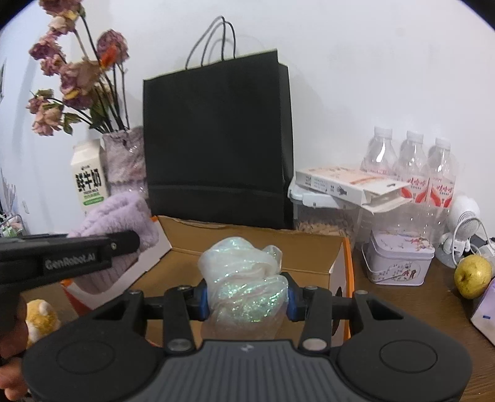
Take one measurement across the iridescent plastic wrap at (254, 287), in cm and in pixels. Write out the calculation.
True size ≈ 3.9 cm
Endpoints: (208, 289), (287, 286)
Size in the image = √((287 - 208)² + (289 - 286)²) = 79 px
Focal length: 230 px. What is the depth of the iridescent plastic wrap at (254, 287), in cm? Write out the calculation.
Distance = focal length · true size / size in the image = 230 · 3.9 / 79 = 11.4 cm
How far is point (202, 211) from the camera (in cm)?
37.6
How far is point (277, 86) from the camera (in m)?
0.252
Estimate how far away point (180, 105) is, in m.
0.317
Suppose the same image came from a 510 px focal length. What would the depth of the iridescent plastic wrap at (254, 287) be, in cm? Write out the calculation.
Distance = focal length · true size / size in the image = 510 · 3.9 / 79 = 25.2 cm
